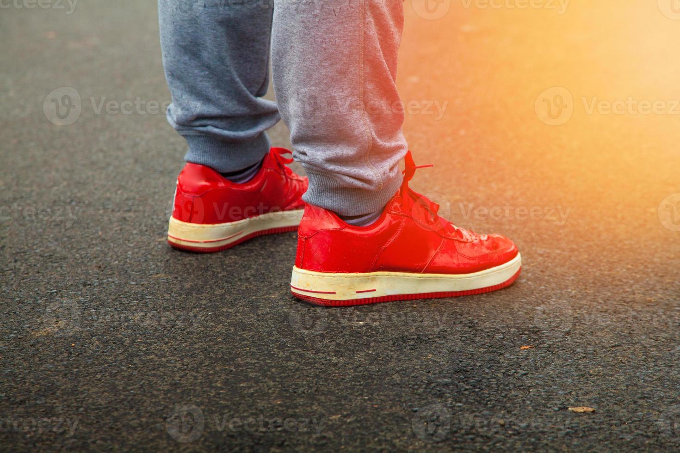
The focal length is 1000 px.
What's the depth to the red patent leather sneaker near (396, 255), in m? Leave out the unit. 1.3
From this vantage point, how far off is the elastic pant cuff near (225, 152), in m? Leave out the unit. 1.4
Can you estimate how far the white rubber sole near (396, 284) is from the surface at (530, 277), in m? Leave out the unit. 0.2
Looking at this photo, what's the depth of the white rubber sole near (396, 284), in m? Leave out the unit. 1.3
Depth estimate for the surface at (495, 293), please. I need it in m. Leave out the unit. 1.3
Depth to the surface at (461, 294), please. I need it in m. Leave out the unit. 1.3
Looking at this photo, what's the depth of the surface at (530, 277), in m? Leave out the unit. 1.3
